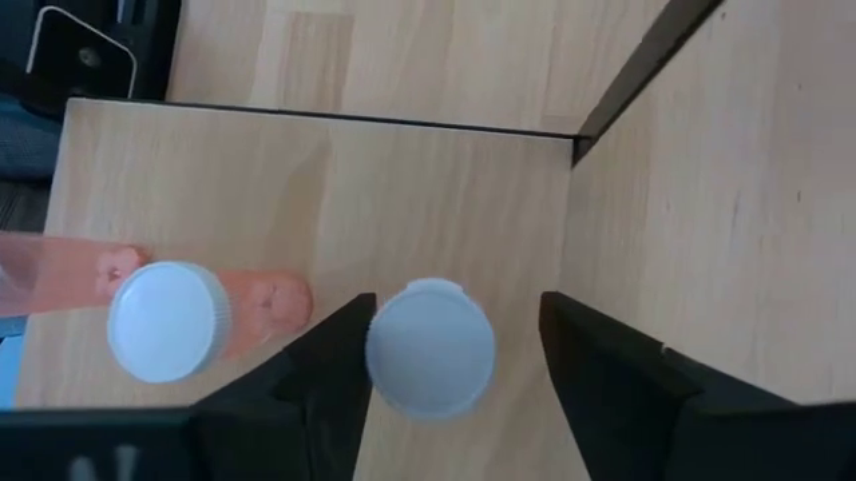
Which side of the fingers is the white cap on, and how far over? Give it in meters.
0.010 metres to the left or so.
